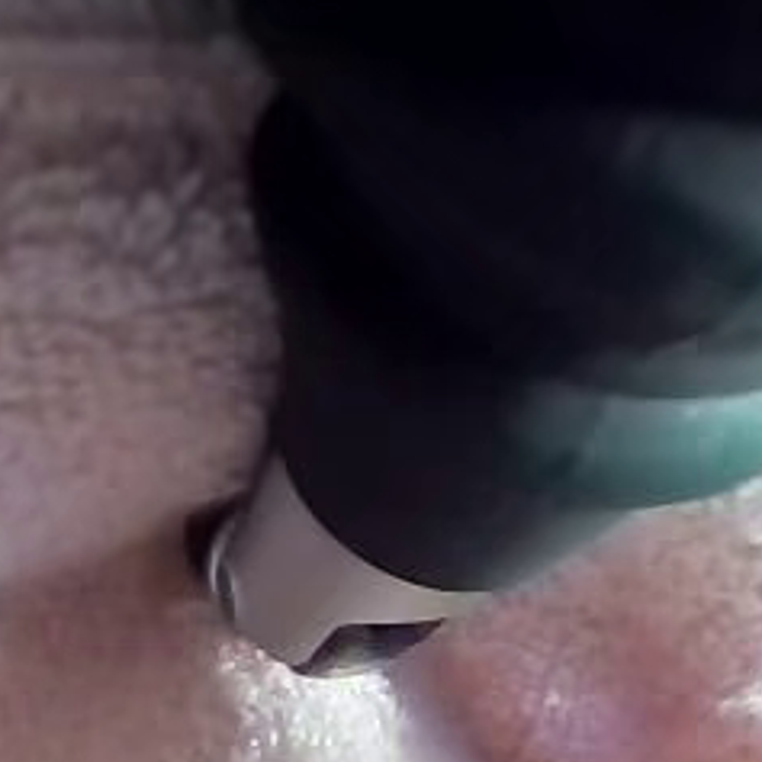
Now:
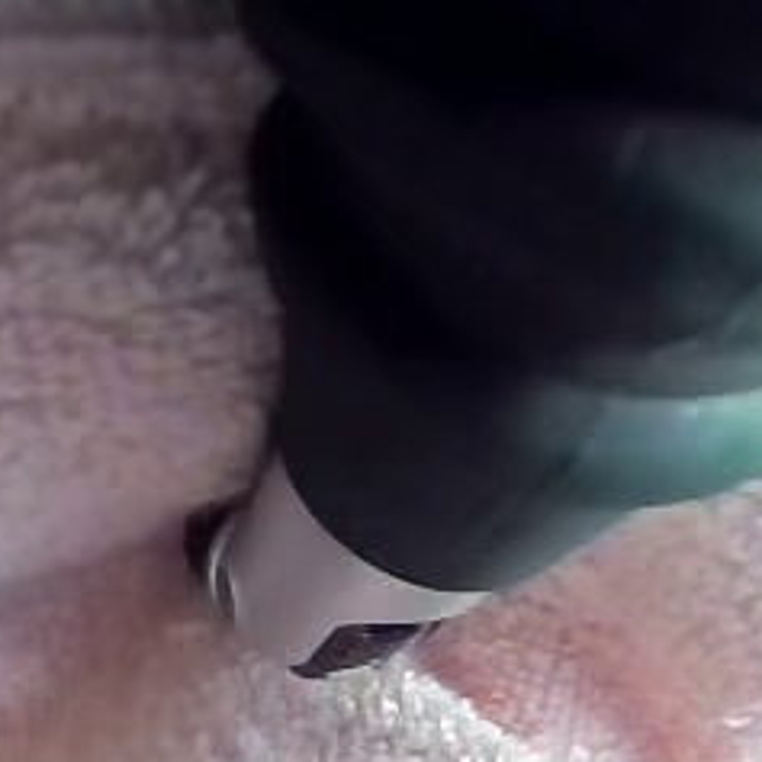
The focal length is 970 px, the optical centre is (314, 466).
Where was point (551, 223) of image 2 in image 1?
on the gripper
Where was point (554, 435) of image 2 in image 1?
moved
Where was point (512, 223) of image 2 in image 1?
on the gripper
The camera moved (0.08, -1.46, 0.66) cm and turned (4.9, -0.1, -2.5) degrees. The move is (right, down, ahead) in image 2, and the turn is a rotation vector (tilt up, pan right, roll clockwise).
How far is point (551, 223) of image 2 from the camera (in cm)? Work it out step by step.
Match in image 1: it moves with the camera, so can't triangulate
Depth by eye ~ 6.1 cm
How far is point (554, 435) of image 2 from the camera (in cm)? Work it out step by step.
Match in image 1: it moved, so can't triangulate
Depth by eye ~ 7.2 cm
